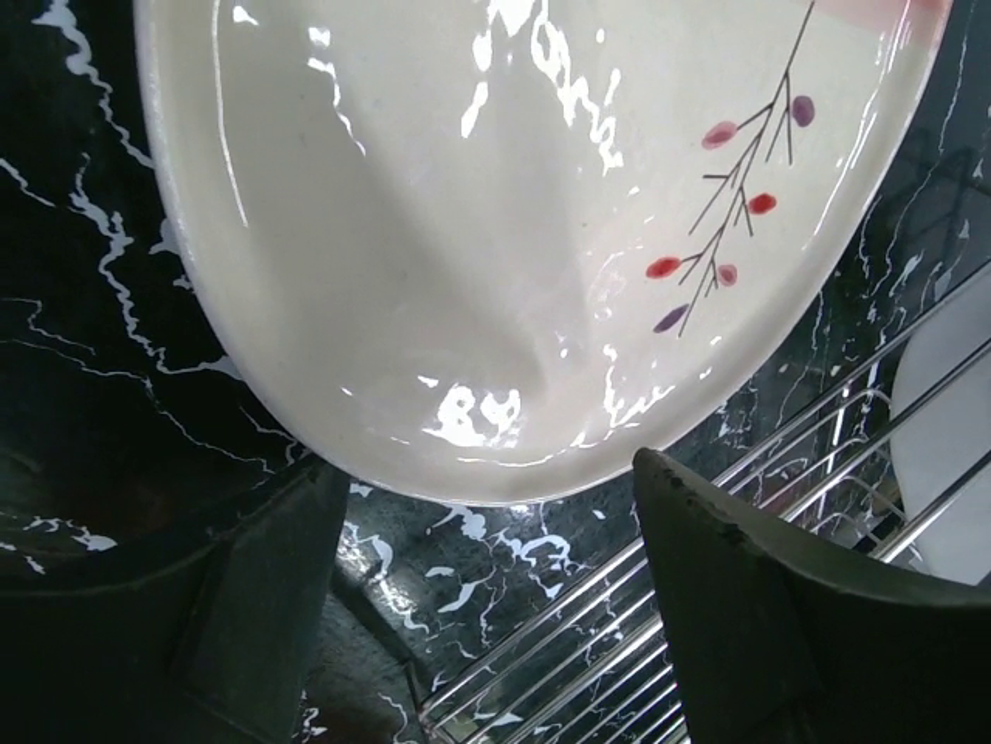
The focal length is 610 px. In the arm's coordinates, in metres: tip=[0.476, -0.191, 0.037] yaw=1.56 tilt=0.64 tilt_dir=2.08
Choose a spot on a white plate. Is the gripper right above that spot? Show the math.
White plate: at (431, 200)
Going straight down, the gripper lands at: (465, 430)
Gap right in the picture ≈ -0.010 m
Gap up in the picture ≈ 0.063 m
Picture right, in the arm's axes = (cos(yaw), sin(yaw)) = (cos(1.56), sin(1.56)) = (0.011, 1.000)
Picture up, in the arm's axes = (-sin(yaw), cos(yaw)) = (-1.000, 0.011)
Move = gap right * picture right + gap up * picture up = -0.010 * (0.011, 1.000) + 0.063 * (-1.000, 0.011) = (-0.063, -0.009) m
Target = tip + move = (0.476, -0.191) + (-0.063, -0.009) = (0.413, -0.200) m
Distance to move = sqrt((-0.063)^2 + (-0.009)^2) = 0.064 m
Lined up (within 0.02 m)? 0.064 >= 0.02, so no
